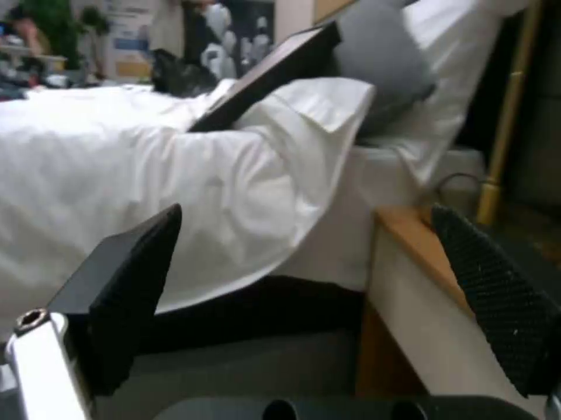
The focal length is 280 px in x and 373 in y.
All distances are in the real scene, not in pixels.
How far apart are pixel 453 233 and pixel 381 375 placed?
0.621m

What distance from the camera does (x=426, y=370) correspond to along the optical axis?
461mm

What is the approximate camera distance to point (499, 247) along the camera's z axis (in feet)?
0.285

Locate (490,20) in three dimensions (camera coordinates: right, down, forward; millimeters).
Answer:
(407, -280, 556)

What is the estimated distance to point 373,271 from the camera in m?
0.600

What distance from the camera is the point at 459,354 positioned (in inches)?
15.74

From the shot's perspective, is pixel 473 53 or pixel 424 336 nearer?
pixel 424 336

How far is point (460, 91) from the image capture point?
0.598 m

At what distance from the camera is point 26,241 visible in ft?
1.536

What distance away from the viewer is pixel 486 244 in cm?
9.1

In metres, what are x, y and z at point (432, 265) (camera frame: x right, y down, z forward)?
(0.224, 0.062, 0.425)

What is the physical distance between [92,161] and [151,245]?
47.6cm

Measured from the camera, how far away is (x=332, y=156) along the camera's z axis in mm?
472

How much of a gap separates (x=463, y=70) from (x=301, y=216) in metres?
0.423

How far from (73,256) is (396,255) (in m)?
0.567

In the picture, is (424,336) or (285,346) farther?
(285,346)

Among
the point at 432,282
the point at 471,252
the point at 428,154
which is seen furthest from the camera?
the point at 428,154

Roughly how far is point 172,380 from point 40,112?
50.1 centimetres

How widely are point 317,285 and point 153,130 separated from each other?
1.282ft

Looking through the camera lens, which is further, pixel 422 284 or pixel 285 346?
pixel 285 346

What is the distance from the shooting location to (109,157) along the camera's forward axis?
19.04 inches

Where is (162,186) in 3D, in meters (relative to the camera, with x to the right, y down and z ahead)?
(-0.202, -0.030, 0.480)

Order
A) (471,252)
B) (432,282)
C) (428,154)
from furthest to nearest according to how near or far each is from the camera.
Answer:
(428,154), (432,282), (471,252)
